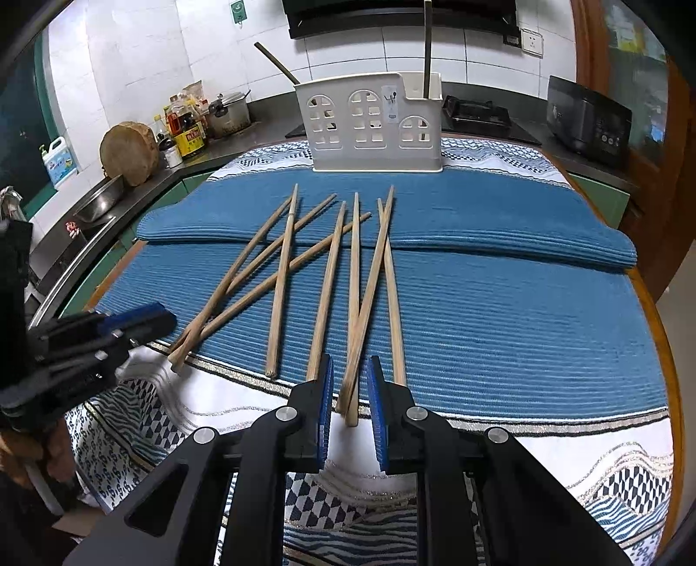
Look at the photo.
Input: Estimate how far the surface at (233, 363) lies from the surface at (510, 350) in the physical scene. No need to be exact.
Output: roughly 0.20 m
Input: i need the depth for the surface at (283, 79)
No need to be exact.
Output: roughly 0.89 m
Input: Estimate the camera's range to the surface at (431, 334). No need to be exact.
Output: roughly 0.18 m
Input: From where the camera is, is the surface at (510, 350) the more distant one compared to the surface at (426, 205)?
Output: no
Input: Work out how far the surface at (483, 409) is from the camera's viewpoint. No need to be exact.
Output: roughly 0.14 m
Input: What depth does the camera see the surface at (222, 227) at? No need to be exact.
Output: roughly 0.29 m
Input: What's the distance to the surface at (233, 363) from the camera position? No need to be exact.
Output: roughly 0.18 m
